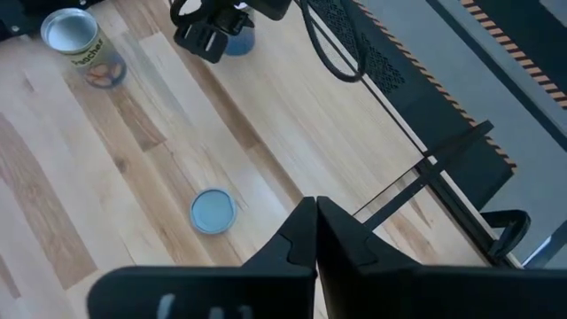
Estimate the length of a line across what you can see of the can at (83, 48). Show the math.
Real span ≈ 5.8 cm
Edges: (71, 62), (100, 31)
Span in the image = √((100 - 71)² + (62 - 31)²) = 42 px
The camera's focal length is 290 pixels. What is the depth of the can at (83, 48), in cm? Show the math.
Depth = focal length · real span / span in the image = 290 · 5.8 / 42 = 40.0 cm
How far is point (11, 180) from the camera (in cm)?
41.1
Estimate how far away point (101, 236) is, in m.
0.408
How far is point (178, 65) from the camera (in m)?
0.494
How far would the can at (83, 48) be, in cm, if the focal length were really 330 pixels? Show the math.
Depth = focal length · real span / span in the image = 330 · 5.8 / 42 = 45.6 cm
